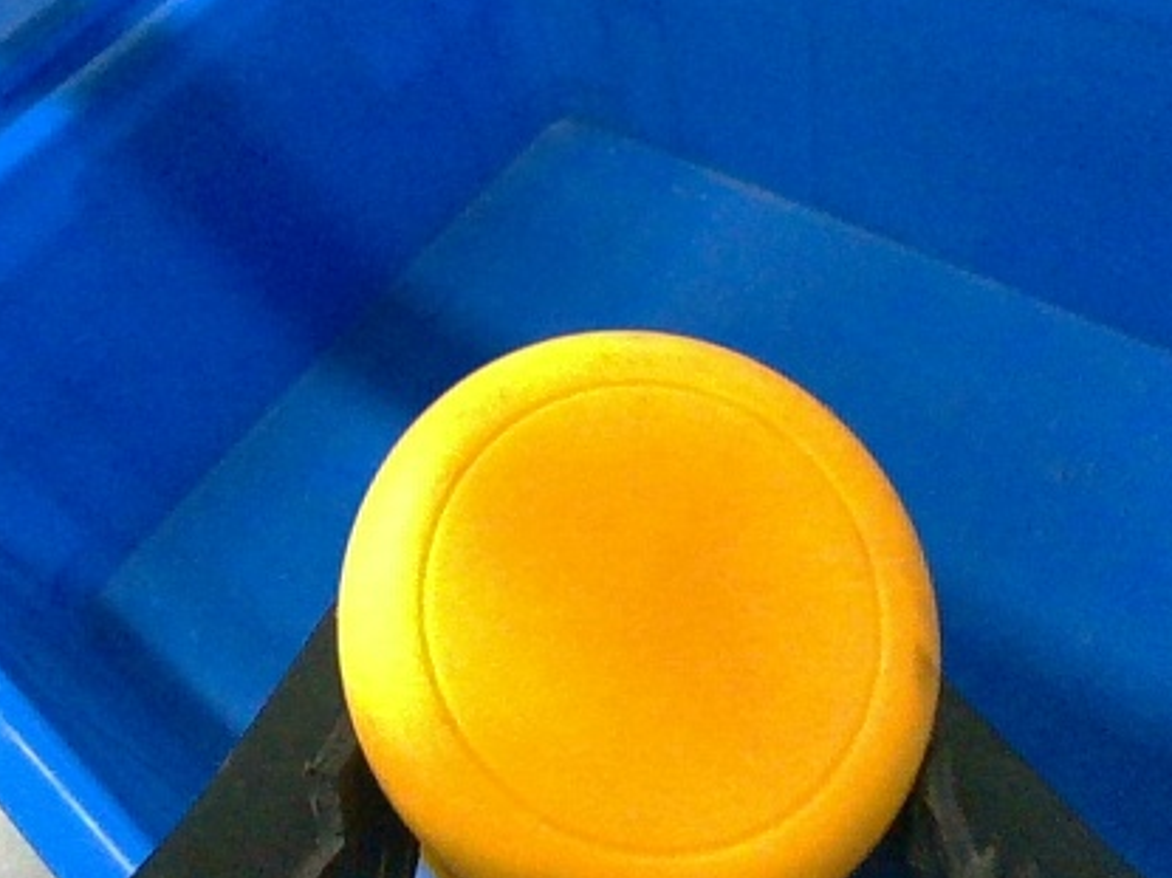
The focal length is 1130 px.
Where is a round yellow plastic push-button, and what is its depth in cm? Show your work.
Pixel: (642, 630)
Opposite edges: (340, 639), (936, 639)
Size in the image = 936 - 340 = 596 px
Physical size ~ 3.8 cm
Depth = focal length * physical size / size in the image = 1130 * 3.8 / 596 = 7.2 cm
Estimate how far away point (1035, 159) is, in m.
0.349
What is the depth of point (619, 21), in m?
0.435
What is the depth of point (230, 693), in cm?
38.2
